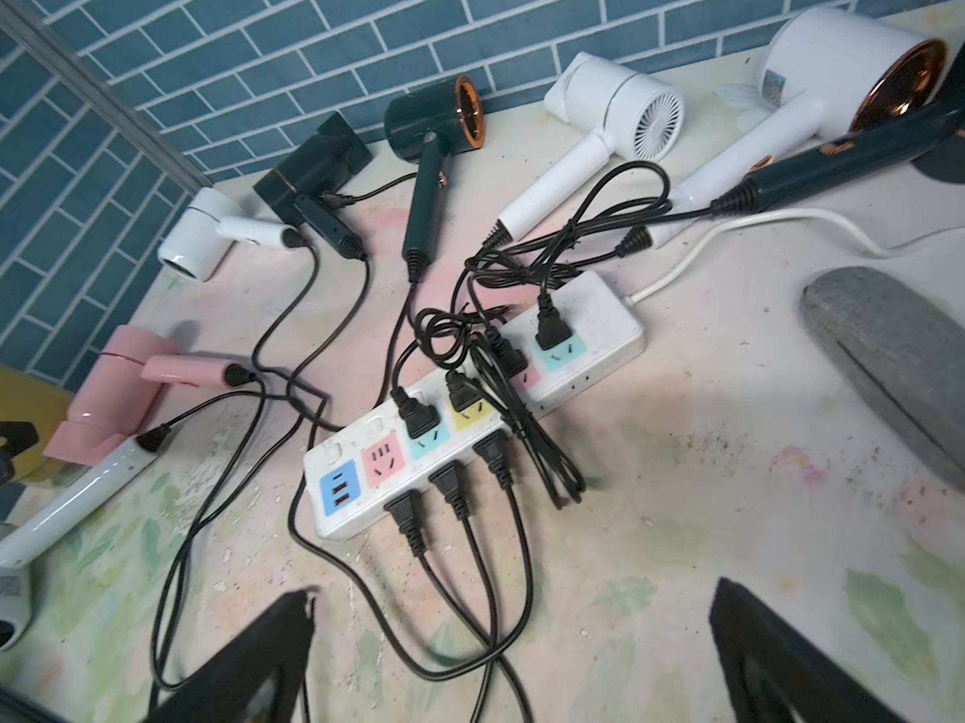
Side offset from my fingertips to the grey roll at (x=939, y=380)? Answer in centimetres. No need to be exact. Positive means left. -24
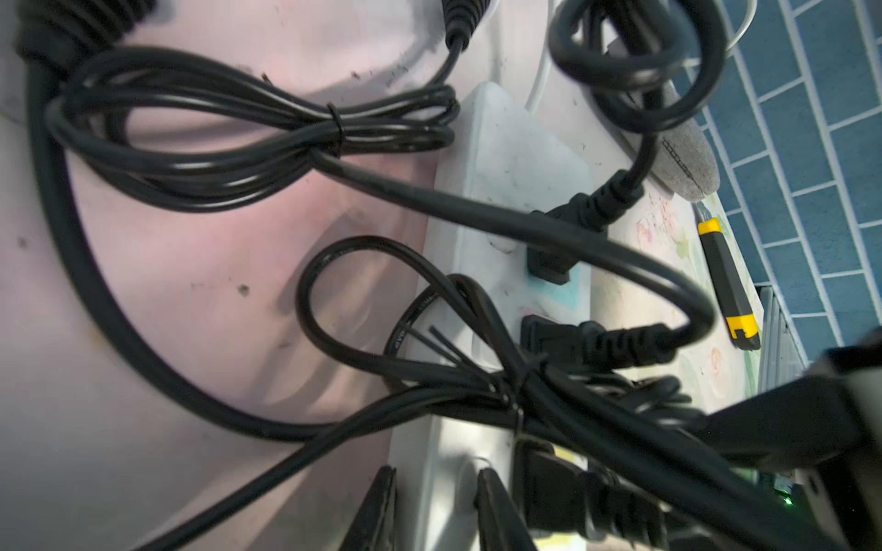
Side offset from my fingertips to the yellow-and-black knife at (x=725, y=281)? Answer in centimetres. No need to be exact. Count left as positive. -31
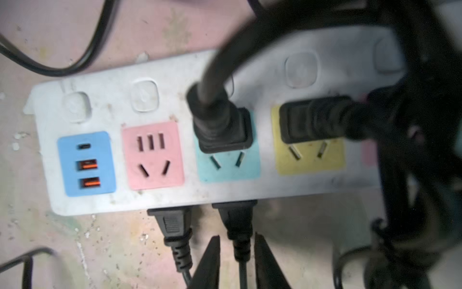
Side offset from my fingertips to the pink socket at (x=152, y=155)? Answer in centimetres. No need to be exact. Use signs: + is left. +5
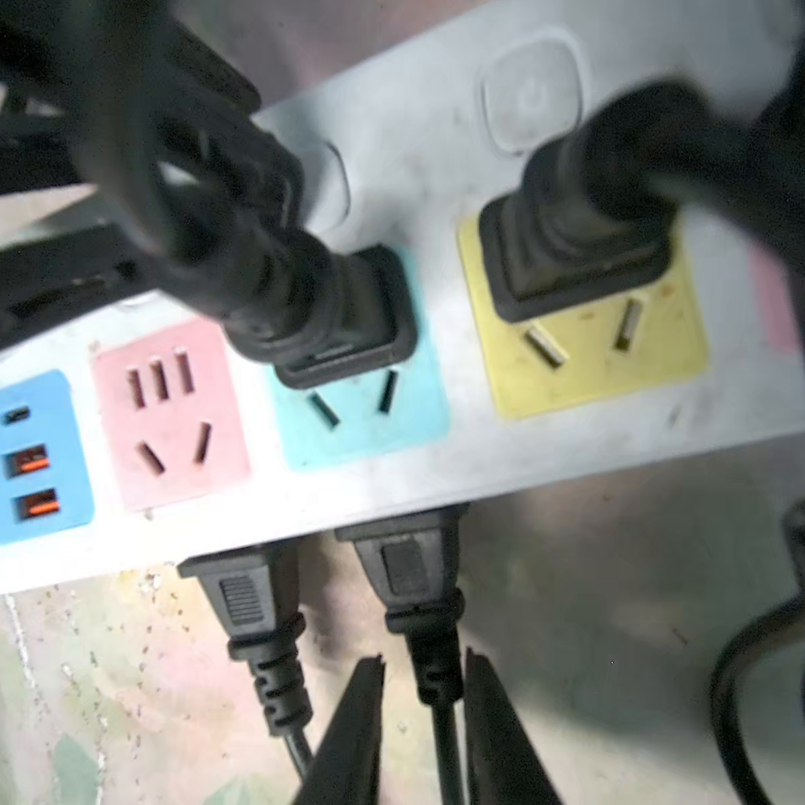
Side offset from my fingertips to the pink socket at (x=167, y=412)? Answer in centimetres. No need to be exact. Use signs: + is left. +5
